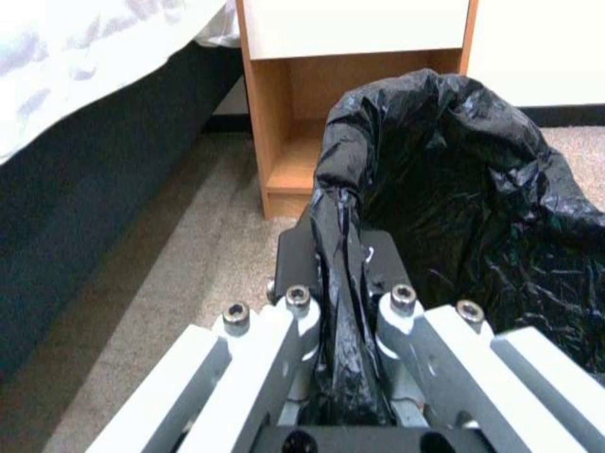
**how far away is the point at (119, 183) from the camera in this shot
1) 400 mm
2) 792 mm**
1) 400 mm

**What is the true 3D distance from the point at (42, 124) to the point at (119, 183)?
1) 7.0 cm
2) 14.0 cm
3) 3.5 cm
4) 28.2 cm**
2) 14.0 cm

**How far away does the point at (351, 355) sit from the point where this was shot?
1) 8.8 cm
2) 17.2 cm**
1) 8.8 cm

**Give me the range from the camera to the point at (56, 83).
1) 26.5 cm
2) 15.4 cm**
1) 26.5 cm

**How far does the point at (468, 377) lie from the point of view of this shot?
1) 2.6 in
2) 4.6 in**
1) 2.6 in

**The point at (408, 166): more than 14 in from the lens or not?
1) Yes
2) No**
2) No

